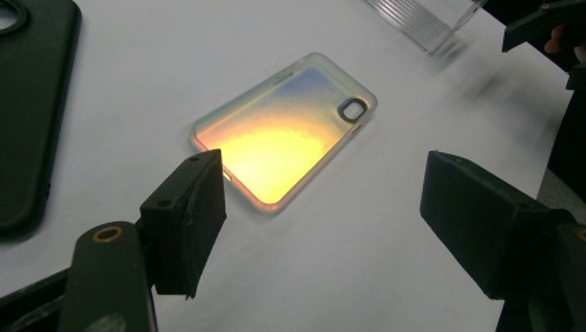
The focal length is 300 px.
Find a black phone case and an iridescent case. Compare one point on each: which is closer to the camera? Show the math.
Black phone case: pixel (39, 39), depth ≈ 17.7 cm
Iridescent case: pixel (279, 130), depth ≈ 21.6 cm
Comparison: 17.7 < 21.6
Answer: black phone case
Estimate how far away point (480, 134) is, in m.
0.299
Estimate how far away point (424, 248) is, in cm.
20.8
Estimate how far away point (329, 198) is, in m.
0.202
